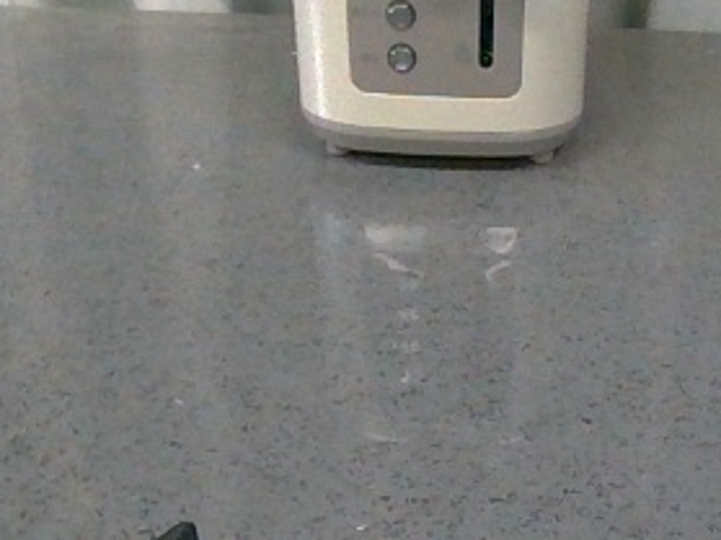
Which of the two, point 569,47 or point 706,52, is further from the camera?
point 706,52

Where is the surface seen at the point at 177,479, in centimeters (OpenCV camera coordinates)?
(-5.8, 6.8, 34.2)

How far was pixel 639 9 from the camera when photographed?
0.779m

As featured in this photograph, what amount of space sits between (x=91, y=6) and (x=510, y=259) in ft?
1.749

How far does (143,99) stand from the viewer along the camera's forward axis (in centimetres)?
67.0

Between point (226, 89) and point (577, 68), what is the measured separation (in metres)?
0.251

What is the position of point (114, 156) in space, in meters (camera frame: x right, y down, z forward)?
(-0.129, -0.060, 0.589)

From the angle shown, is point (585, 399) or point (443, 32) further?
point (443, 32)

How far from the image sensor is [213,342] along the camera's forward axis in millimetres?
416

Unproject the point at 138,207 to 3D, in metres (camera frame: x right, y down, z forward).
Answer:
(-0.106, -0.029, 0.530)

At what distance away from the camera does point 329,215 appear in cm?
51.2

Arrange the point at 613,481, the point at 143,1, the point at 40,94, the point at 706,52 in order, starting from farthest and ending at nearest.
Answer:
the point at 143,1 → the point at 706,52 → the point at 40,94 → the point at 613,481

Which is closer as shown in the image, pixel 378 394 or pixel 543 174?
pixel 378 394

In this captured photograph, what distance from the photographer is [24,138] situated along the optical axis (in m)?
0.621

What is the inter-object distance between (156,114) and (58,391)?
0.288 meters

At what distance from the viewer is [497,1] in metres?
0.490

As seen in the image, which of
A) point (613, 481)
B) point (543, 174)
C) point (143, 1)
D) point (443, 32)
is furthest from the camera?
point (143, 1)

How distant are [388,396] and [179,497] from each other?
83mm

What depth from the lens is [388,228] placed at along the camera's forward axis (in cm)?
49.8

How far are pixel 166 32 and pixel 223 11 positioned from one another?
54 millimetres

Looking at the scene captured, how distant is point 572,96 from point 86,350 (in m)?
0.270

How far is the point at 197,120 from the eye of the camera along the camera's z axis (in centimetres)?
63.5

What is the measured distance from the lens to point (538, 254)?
46.8 centimetres
